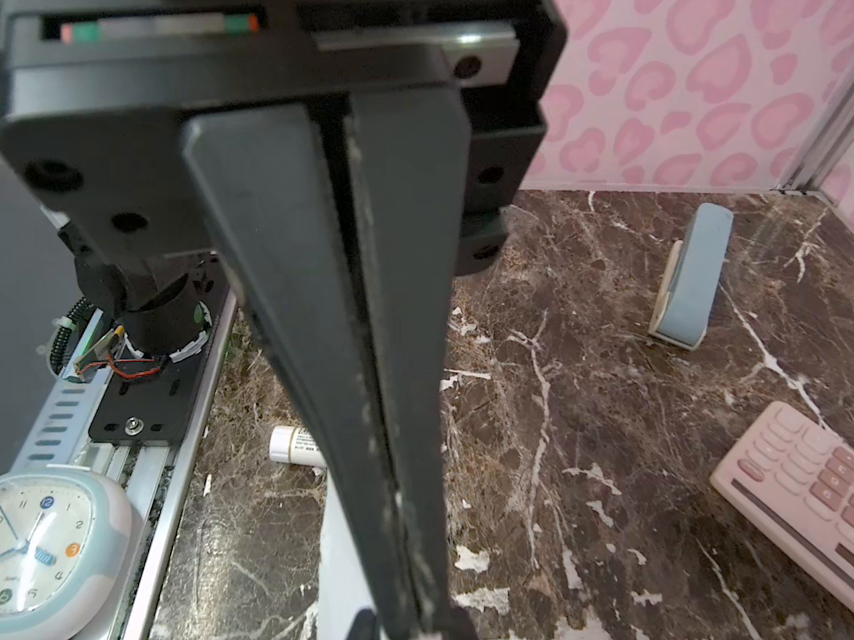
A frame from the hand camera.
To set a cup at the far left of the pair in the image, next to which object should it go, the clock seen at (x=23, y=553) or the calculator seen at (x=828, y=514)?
The clock
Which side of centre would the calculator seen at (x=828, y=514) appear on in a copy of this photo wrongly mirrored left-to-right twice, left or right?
Right
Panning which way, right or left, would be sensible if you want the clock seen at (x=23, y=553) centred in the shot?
Left
